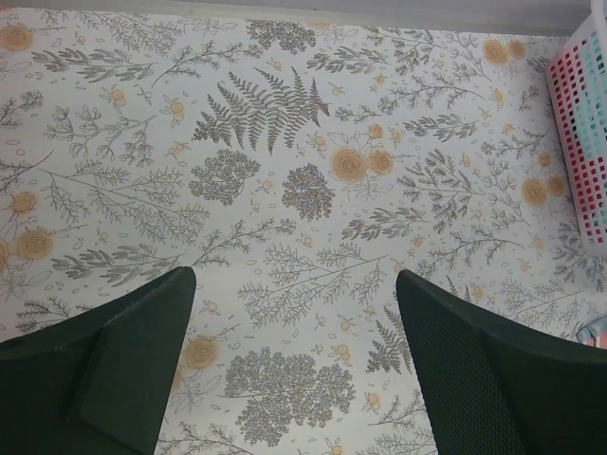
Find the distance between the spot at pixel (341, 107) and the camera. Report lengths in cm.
~43.2 cm.
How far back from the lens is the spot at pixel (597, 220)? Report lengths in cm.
~45.7 cm.
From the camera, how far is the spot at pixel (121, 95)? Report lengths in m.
~0.369 m.
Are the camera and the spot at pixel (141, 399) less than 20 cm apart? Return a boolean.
True
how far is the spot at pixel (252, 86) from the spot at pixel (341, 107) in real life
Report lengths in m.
~0.105 m.
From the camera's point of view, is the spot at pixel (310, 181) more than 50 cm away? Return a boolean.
False
